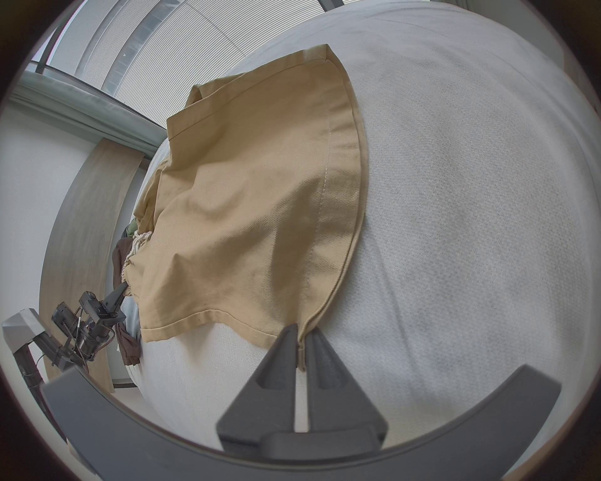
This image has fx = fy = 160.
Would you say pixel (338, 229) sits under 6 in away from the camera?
Yes.
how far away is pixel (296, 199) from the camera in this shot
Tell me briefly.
Around 3.3 in.
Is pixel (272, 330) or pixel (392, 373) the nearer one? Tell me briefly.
Pixel (392, 373) is closer to the camera.
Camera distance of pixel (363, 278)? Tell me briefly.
Maybe 3.0 in.
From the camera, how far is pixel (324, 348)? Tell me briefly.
It's about 2.7 in away.
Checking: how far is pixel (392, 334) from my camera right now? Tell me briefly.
Somewhere near 2.4 in.
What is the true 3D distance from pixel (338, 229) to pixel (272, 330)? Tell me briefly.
I get 2.7 in.
